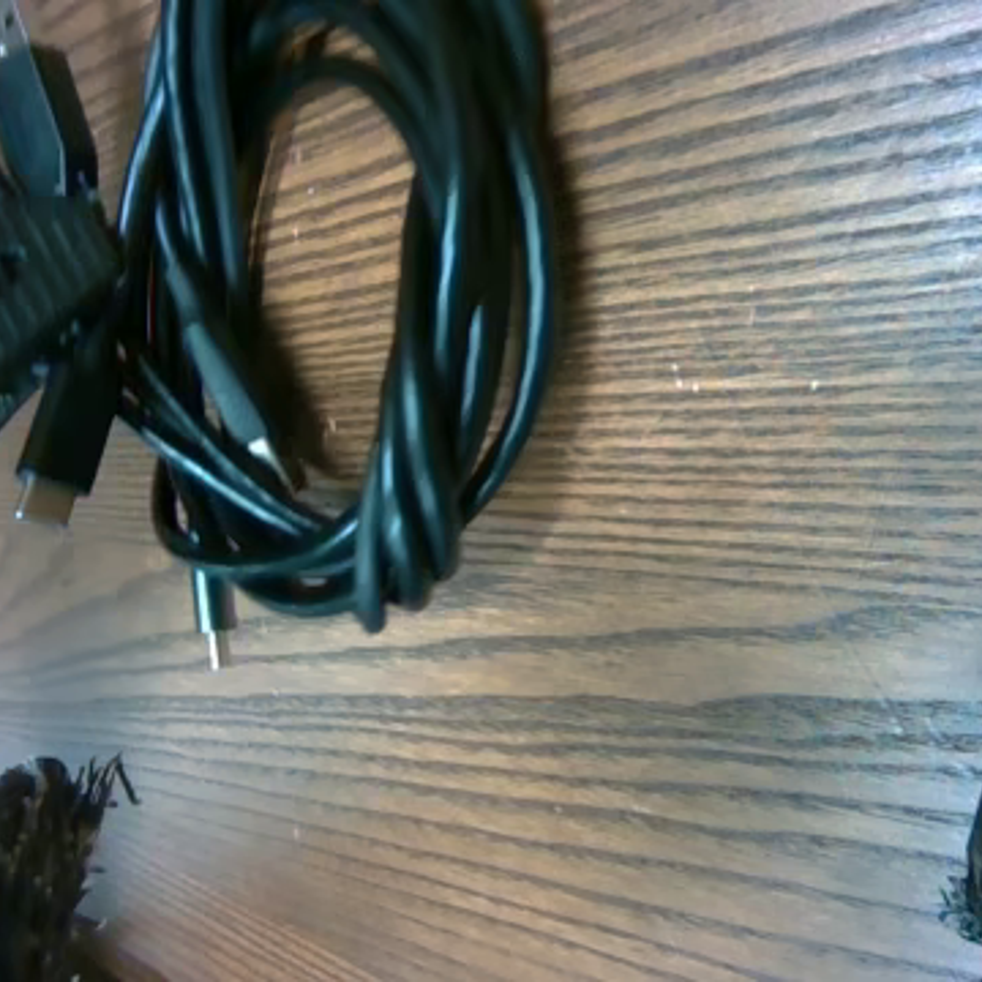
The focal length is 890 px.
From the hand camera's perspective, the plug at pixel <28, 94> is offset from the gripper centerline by 7.0 centimeters up.
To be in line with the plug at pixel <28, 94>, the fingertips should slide 9.6 centimeters to the left.
